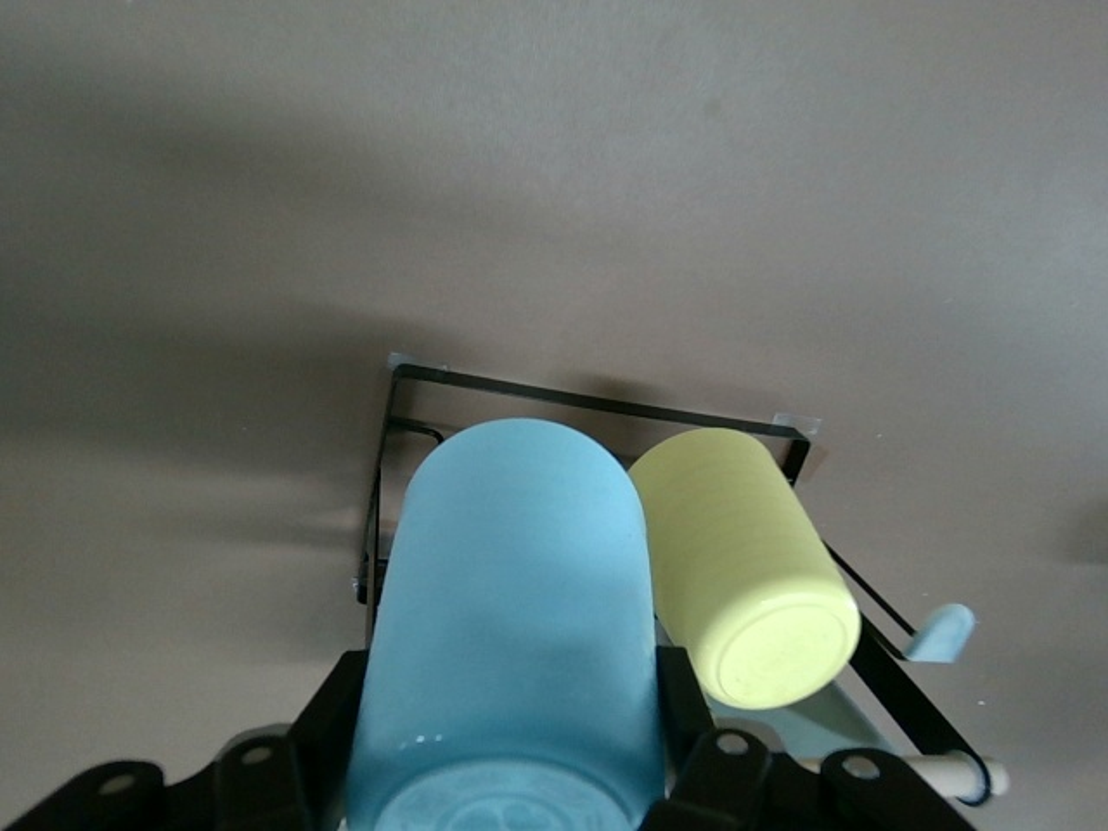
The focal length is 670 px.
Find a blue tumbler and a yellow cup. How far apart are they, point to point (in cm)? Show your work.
Blue tumbler: pixel (508, 624), depth ≈ 11.7 cm
Yellow cup: pixel (745, 563), depth ≈ 22.5 cm
Offset across the image ≈ 7.2 cm
Depth offset = 22.5 - 11.7 = 10.8 cm
Total distance = sqrt(offset across the image^2 + depth offset^2) = sqrt(7.2^2 + 10.8^2) = 13.0 cm
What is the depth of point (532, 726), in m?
0.103
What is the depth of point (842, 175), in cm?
32.8
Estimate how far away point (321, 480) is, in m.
0.333
